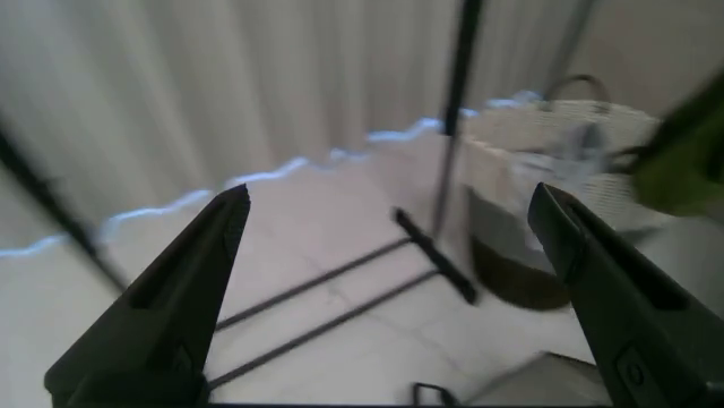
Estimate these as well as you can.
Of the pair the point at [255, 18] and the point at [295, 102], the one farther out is the point at [295, 102].
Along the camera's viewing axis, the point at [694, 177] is 0.5 metres out.
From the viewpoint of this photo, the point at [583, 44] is 1.4 metres away.
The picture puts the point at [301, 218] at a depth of 1.3 metres.
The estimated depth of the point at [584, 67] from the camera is 1.4 metres.
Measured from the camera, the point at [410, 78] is 1.4 metres away.
